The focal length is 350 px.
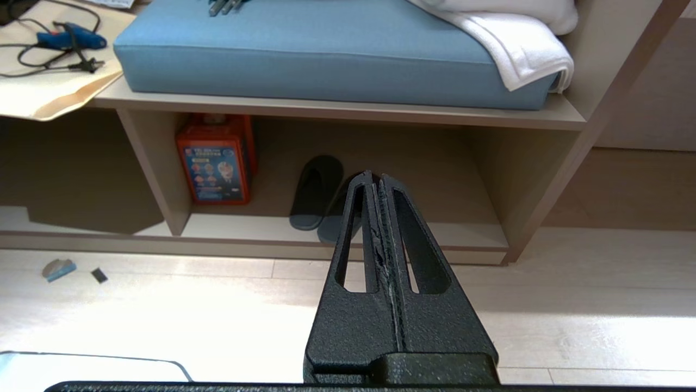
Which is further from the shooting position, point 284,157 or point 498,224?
point 284,157

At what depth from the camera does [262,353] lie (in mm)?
718

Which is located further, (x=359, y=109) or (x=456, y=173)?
(x=456, y=173)

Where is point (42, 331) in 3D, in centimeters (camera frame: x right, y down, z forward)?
(-64.2, 28.2, 72.2)

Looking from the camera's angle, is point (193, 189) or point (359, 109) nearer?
point (359, 109)

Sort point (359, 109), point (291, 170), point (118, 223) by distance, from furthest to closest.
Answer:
point (291, 170) → point (118, 223) → point (359, 109)

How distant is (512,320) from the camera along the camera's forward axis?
2.636 ft

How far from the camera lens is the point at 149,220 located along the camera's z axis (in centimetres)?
84.3

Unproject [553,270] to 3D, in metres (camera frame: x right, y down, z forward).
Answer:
(0.526, 0.193, 0.905)

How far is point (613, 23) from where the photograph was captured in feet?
1.836

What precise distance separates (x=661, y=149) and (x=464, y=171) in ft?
2.810

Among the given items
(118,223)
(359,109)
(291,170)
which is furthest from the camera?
(291,170)

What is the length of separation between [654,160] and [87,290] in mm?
1779

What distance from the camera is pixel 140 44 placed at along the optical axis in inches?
21.27

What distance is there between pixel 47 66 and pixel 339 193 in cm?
64.1

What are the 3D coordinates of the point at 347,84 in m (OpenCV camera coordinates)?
(-0.006, -0.186, 0.586)

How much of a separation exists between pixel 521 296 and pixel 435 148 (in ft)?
1.635

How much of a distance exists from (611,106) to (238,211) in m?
0.801

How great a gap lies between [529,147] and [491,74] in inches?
10.98

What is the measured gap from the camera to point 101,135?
1.042 meters

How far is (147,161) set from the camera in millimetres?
665

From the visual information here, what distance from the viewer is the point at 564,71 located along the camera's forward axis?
58.4 cm

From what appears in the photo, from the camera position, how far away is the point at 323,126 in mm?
1154
